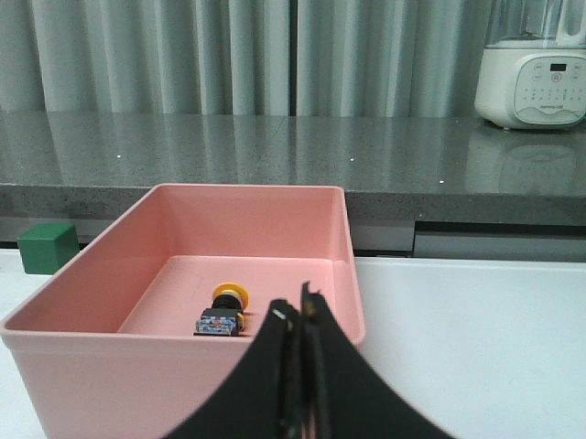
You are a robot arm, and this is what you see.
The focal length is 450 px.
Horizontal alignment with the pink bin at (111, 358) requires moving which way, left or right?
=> From what I can see, left.
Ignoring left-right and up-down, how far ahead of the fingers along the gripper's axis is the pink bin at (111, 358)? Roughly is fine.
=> Around 0.14 m to go.
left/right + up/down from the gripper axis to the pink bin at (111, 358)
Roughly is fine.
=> Go 0.12 m left and 0.12 m down.
